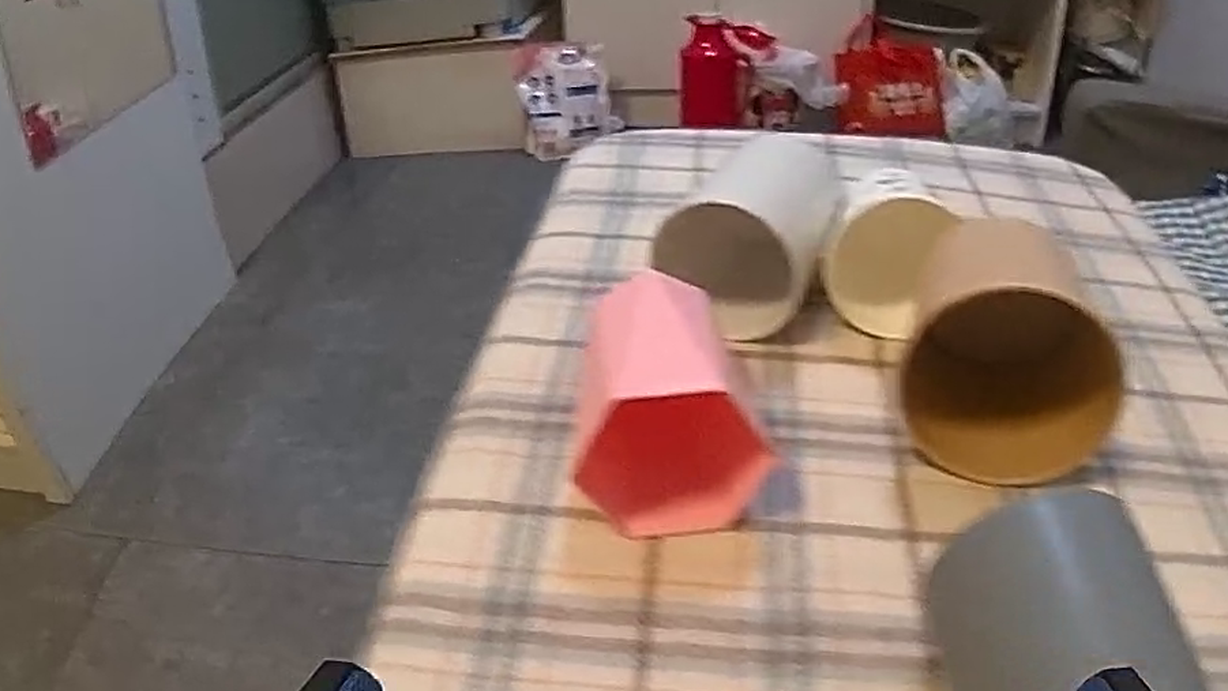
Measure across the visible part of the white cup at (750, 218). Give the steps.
True size ≈ 6.3 cm
Edges: (710, 179), (811, 278)
Apparent size = √((811 - 710)² + (278 - 179)²) = 141 px
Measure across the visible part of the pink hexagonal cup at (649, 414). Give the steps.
True size ≈ 5.9 cm
Edges: (574, 447), (740, 376)
Apparent size = √((740 - 574)² + (447 - 376)²) = 181 px
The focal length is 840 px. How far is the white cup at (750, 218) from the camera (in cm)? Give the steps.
Distance = focal length × true size / apparent size = 840 × 6.3 / 141 = 37.5 cm
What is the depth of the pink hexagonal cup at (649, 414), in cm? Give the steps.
Distance = focal length × true size / apparent size = 840 × 5.9 / 181 = 27.4 cm
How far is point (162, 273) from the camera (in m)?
1.178
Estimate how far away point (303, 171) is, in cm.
168.7
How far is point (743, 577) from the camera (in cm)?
28.5
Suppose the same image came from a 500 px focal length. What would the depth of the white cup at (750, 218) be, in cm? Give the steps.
Distance = focal length × true size / apparent size = 500 × 6.3 / 141 = 22.3 cm
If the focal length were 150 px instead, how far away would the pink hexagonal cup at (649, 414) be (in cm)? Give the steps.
Distance = focal length × true size / apparent size = 150 × 5.9 / 181 = 4.9 cm
